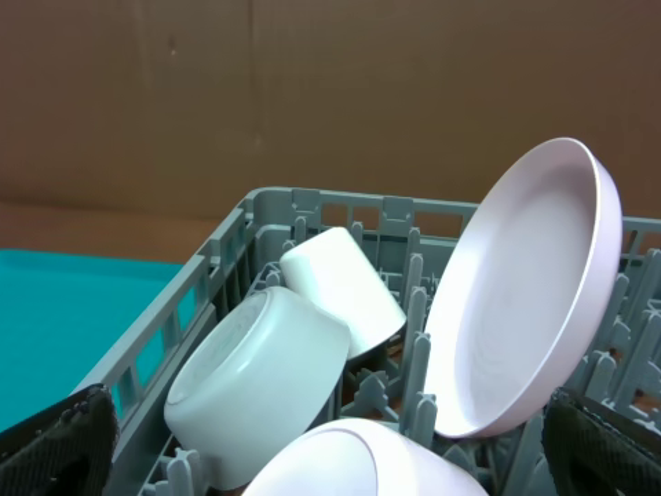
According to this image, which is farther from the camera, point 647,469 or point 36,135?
point 36,135

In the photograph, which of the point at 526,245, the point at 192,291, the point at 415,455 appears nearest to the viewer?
the point at 415,455

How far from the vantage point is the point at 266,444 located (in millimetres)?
215

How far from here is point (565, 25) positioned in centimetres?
50.0

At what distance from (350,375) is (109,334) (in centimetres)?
22.7

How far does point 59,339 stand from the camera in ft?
1.28

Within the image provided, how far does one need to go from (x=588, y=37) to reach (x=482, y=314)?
0.39m

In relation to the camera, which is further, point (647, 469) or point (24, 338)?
point (24, 338)

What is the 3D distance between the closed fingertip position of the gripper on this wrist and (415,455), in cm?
8.8

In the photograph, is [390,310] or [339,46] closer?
[390,310]

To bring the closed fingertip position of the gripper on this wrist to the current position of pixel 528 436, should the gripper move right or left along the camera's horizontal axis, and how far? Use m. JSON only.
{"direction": "right", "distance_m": 0.113}

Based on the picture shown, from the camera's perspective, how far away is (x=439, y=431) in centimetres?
25.3

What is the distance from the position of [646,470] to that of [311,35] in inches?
21.68

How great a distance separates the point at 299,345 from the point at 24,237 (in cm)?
51.4

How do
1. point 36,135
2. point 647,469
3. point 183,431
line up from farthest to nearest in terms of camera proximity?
1. point 36,135
2. point 183,431
3. point 647,469

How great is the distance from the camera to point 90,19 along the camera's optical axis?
0.55m

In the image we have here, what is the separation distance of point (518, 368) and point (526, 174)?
0.13 m

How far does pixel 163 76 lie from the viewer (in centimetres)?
56.9

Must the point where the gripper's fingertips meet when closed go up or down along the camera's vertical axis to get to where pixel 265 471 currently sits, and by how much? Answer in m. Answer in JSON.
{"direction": "down", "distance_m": 0.059}

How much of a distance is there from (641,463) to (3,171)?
0.81 m

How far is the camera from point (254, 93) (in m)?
0.57

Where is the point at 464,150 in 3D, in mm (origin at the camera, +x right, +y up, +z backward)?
(173, 125, -575)

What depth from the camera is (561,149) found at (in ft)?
0.85

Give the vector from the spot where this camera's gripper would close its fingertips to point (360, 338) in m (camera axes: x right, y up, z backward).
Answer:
(0.021, -0.026, -0.208)

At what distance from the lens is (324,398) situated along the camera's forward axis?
0.23m

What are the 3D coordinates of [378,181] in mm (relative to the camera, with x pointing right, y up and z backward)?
(64, 90, -605)

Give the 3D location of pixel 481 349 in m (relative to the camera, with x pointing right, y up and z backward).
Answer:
(0.099, -0.067, -0.295)
